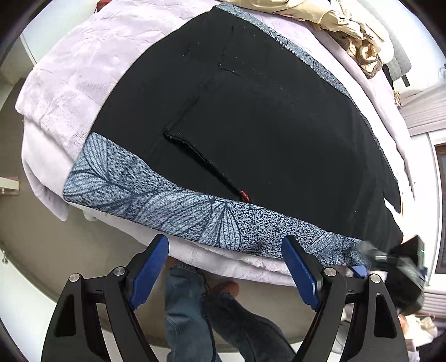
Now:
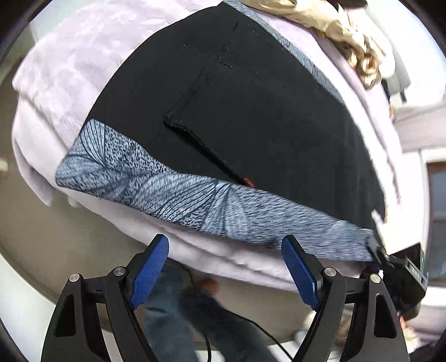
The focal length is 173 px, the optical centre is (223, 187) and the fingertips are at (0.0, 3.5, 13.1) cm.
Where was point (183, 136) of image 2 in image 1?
[182, 147]
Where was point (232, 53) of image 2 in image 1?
[231, 57]
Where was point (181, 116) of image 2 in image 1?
[180, 128]
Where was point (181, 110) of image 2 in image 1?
[180, 121]
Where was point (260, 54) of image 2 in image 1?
[259, 56]
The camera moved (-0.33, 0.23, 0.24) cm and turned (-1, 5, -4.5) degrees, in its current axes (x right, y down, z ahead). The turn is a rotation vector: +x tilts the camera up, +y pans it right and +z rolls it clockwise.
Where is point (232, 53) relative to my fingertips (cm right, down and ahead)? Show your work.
In image 1: (231, 57)
Lens distortion: too large to triangulate
Depth ≈ 14.3 cm
Right of the camera ≈ 1.0 cm
Down from the camera ≈ -14.2 cm
From the fingertips = (right, down, depth) - fingertips = (1.0, -14.2, 14.3) - (0.0, 3.5, 13.1) = (1.0, -17.7, 1.2) cm
Is that point where the fingertips would close? no
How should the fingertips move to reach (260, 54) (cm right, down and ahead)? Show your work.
In image 1: (259, 56)
Lens distortion: too large to triangulate
Depth ≈ 16.1 cm
Right of the camera ≈ 4.5 cm
Down from the camera ≈ -16.2 cm
From the fingertips = (right, down, depth) - fingertips = (4.5, -16.2, 16.1) - (0.0, 3.5, 13.1) = (4.5, -19.7, 3.0) cm
Is that point where the fingertips would close? no
